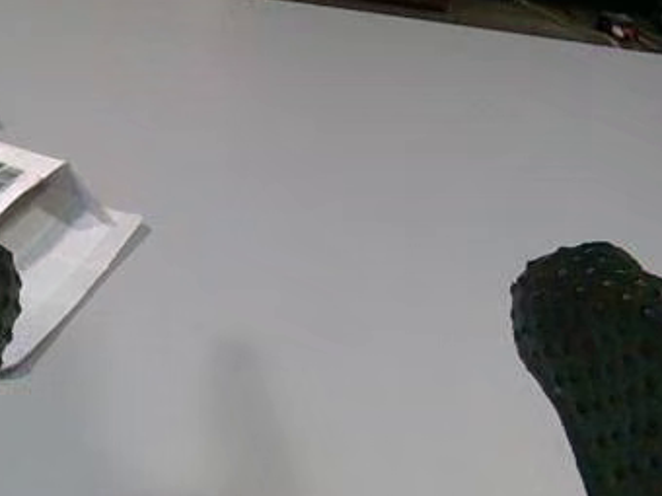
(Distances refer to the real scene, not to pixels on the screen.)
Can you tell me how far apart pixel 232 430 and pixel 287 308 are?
2.54 inches

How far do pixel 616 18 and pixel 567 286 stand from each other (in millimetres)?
1231

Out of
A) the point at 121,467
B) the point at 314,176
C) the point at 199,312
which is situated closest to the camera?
the point at 121,467

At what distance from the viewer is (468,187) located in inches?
15.46

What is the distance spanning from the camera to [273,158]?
0.388 metres

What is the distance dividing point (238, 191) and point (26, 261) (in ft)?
0.355

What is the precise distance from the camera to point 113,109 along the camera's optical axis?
414 millimetres

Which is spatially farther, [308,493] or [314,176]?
[314,176]

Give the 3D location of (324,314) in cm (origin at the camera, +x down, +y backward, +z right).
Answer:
(2.3, -28.0, -0.3)

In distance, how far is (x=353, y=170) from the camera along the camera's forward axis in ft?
1.281

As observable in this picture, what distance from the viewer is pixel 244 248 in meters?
0.310

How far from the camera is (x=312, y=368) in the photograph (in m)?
0.253

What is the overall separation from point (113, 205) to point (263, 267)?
0.239 feet

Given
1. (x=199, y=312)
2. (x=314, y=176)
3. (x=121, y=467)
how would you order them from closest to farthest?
(x=121, y=467), (x=199, y=312), (x=314, y=176)

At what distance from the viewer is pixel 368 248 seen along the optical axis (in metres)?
0.325

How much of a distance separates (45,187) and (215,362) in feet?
0.330

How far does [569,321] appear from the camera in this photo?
0.097 m

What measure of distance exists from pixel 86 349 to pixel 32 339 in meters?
0.017

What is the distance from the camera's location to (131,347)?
0.808 ft

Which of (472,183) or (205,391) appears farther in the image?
(472,183)

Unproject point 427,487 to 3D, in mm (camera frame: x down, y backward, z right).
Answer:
(63, -218, 25)

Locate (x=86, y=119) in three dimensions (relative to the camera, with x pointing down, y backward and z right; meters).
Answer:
(-0.067, -0.398, -0.127)
